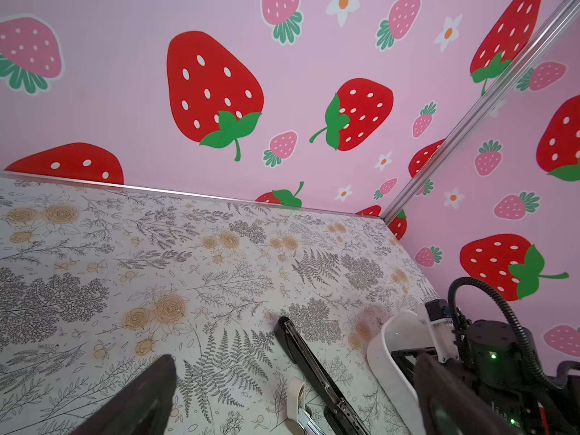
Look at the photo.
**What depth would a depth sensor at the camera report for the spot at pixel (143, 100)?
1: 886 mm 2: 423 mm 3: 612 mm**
2: 423 mm

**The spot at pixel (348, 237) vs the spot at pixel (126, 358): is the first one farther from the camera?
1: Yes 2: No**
1: Yes

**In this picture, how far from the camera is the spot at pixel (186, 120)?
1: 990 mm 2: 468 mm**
2: 468 mm

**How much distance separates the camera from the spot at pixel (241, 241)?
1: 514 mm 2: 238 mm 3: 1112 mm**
1: 514 mm

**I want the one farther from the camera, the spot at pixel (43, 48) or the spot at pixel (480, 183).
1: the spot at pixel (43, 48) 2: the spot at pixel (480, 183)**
2: the spot at pixel (480, 183)

